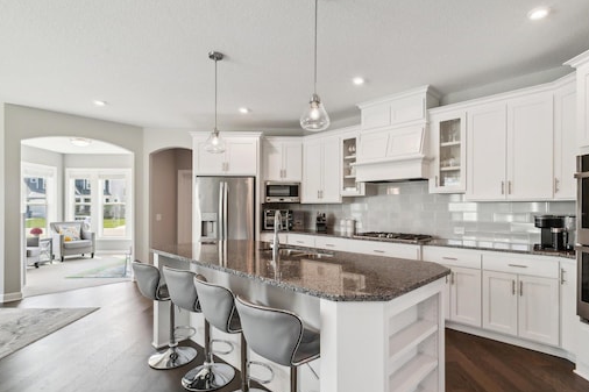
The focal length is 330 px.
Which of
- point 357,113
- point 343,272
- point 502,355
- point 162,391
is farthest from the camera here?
point 357,113

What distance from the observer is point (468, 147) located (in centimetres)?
347

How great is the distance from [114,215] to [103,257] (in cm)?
137

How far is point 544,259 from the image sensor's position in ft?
8.89

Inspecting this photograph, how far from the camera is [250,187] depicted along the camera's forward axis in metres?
5.17

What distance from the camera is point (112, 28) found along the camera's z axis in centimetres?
259

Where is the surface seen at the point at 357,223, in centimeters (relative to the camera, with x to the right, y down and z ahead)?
(97, 43, 490)

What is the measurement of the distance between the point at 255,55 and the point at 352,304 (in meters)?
2.44

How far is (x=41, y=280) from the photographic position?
18.9ft

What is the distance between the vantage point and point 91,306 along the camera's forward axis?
4305 millimetres

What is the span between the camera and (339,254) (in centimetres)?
262

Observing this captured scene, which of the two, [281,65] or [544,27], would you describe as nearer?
[544,27]

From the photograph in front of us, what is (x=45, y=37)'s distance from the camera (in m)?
2.76

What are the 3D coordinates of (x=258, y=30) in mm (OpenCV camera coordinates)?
(-271, -1292, 2587)

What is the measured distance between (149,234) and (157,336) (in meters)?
3.17

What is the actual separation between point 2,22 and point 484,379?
4503mm

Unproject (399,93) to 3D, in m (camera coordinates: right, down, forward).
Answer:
(1.28, -1.23, 3.89)

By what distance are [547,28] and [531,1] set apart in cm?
49

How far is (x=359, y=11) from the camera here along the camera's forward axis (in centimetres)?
228

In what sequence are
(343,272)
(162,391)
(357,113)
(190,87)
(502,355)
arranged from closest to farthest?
(343,272)
(162,391)
(502,355)
(190,87)
(357,113)

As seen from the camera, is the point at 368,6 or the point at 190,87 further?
the point at 190,87

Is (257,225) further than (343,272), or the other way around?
(257,225)

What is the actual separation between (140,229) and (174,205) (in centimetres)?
134
